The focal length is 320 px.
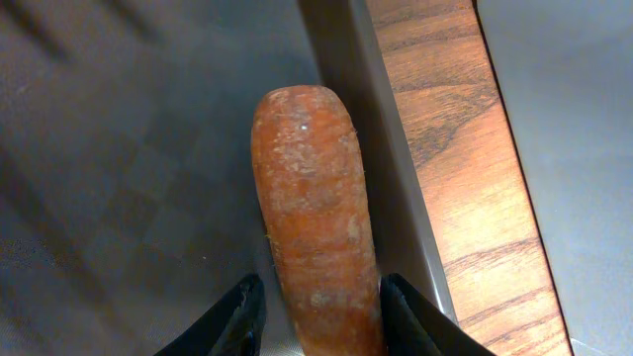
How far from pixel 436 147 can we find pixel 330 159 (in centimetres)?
5.3

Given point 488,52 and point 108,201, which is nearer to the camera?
point 108,201

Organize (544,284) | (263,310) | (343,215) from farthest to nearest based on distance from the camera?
(544,284) > (263,310) > (343,215)

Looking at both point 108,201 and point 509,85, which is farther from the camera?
point 509,85

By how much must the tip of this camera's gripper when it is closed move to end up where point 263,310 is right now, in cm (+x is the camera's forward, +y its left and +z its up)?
(0.1, 1.6, -0.6)

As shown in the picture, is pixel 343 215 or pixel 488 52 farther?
pixel 488 52

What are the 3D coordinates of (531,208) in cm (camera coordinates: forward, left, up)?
(11.8, -7.9, -1.1)

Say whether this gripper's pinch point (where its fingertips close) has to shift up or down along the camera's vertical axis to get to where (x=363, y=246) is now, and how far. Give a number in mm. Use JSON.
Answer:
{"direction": "up", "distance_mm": 17}

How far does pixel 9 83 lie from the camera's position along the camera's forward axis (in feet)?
0.277

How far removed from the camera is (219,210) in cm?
9.5

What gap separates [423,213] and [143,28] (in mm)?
95

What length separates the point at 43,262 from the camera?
86 millimetres

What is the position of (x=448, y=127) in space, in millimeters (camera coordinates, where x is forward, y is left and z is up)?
(111, -45, 18)

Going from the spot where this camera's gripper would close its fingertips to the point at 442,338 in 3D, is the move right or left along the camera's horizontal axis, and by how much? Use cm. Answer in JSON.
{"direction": "right", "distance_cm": 2.4}

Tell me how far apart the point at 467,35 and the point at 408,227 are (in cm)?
7.2

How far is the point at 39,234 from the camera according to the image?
3.40 inches

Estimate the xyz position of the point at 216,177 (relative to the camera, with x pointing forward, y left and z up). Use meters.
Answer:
(0.094, 0.030, 0.000)

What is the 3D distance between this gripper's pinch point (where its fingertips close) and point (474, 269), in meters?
0.059

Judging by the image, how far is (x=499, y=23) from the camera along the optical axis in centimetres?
10.7

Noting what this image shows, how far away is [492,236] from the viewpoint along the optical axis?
11.5 centimetres

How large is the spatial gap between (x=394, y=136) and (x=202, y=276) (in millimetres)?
69

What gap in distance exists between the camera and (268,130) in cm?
7.5

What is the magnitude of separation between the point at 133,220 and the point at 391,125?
0.255 ft

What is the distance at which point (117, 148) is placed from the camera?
8.9cm

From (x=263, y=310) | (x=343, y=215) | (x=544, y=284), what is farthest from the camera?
(x=544, y=284)

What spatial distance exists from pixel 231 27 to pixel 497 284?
0.125 meters

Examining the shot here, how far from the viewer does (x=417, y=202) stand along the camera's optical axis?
91 mm
